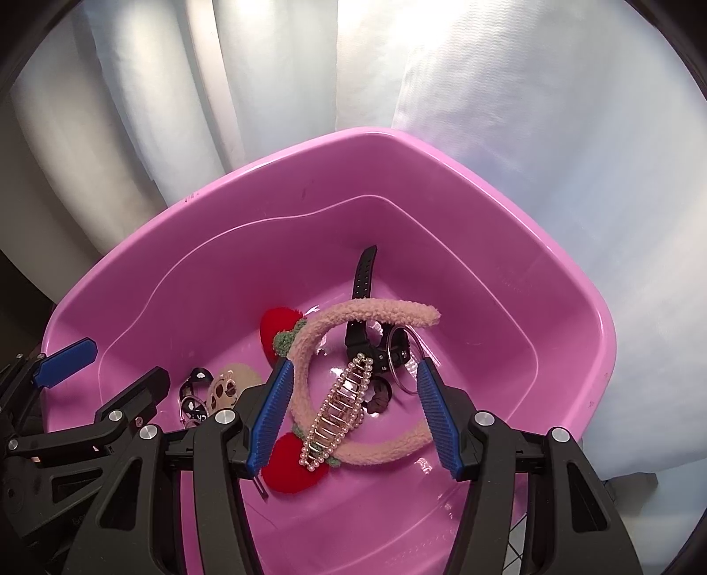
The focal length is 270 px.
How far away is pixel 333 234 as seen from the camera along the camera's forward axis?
0.787 ft

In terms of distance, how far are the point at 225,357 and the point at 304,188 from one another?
190 mm

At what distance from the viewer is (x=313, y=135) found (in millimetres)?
325

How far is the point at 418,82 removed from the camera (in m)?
0.14

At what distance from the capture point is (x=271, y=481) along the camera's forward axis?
0.21 meters

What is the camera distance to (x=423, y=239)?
0.725 feet

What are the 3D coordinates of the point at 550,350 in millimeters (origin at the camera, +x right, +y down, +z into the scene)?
(133, 33, 147)

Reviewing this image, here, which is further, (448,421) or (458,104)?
(458,104)

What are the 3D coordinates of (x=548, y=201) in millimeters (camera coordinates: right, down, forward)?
(146, -75, 156)

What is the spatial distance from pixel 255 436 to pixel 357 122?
304 mm

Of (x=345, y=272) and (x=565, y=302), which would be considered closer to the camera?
(x=565, y=302)

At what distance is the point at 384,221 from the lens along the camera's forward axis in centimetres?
24.2

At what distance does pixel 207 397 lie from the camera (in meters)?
0.24

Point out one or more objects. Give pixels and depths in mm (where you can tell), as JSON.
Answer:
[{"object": "pink plastic basin", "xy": [570, 354], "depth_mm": 128}, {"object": "gold pearl-edged hair clip", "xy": [337, 411]}]

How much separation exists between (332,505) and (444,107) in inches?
14.00

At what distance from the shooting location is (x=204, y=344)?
0.773ft

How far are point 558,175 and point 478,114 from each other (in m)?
0.07

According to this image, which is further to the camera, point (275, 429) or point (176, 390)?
point (176, 390)
